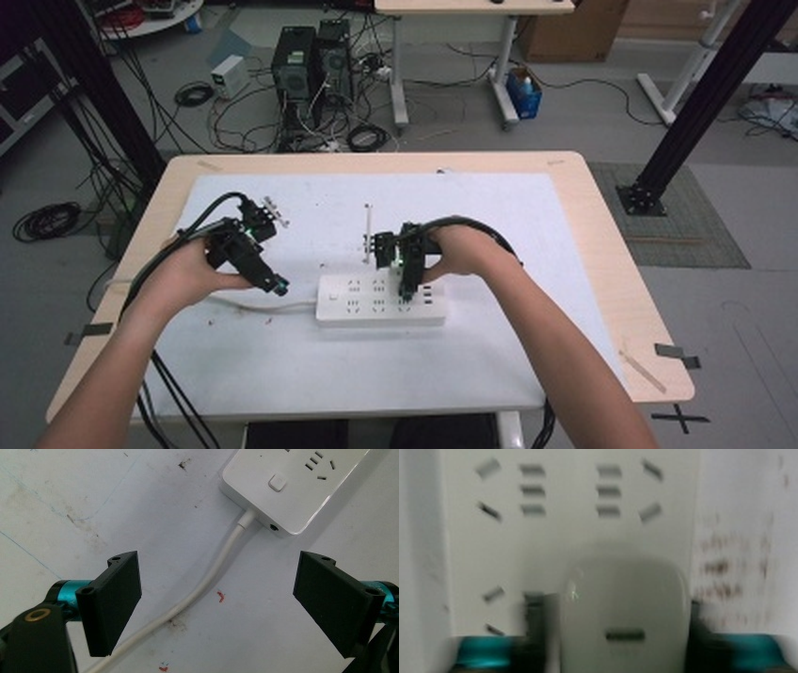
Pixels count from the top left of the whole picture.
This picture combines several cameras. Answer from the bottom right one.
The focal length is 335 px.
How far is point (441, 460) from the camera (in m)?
0.11
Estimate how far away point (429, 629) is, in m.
0.15
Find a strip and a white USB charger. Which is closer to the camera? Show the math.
Strip: at (490, 511), depth ≈ 11.0 cm
White USB charger: at (624, 658), depth ≈ 8.7 cm
Compare the depths: 8.7 < 11.0
Answer: white USB charger
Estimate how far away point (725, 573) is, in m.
0.15
